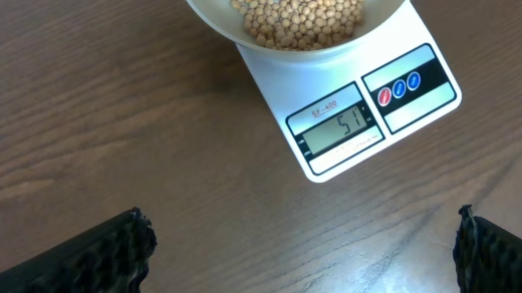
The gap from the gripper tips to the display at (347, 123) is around 183 mm.
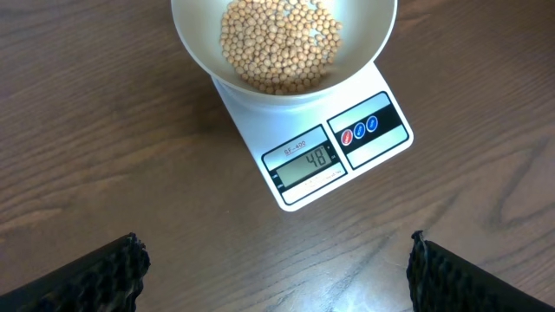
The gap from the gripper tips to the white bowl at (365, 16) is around 219 mm.
